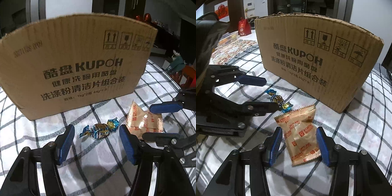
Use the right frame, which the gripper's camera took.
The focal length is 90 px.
### If I'm looking through this camera, how far away is the brown corrugated cardboard box at (320,60)? (Unit: mm) Digits only.
118

### Check whether the distance from the camera to the orange rectangular foil biscuit packet at (301,135) is below 60 mm. Write 1 for yes and 0 for no.
0

### Which is nearer in depth, point (319,141) or point (267,57)?
point (319,141)

### What's the distance between the brown corrugated cardboard box at (320,60) and the orange rectangular foil biscuit packet at (301,135)? (Unit: mm) Digits only.
106

### Point (282,80) or point (324,118), which one's closer?
point (324,118)

### Compute the depth of point (295,147) in camera coordinates. (Unit: mm) Digits only.
116

